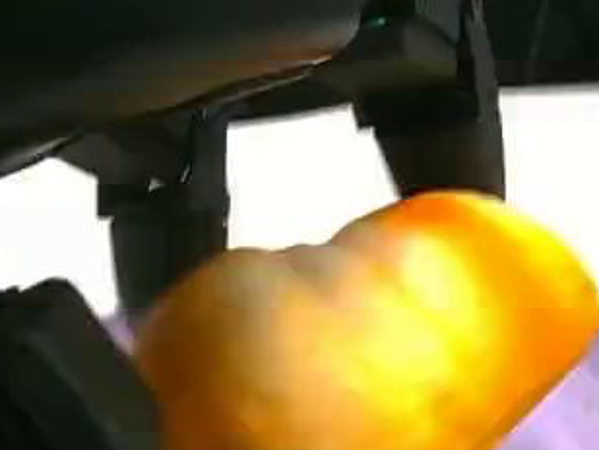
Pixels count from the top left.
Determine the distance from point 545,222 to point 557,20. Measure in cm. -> Between point 545,222 and point 557,20, the distance is 40.1 cm.
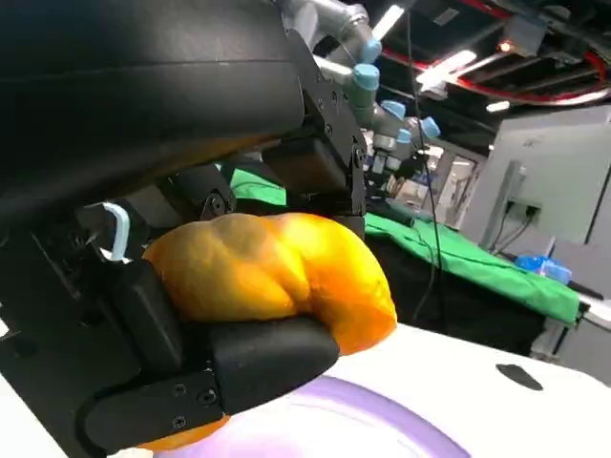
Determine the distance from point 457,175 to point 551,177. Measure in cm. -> Between point 457,175 and point 551,177, the distance is 317.2 cm.
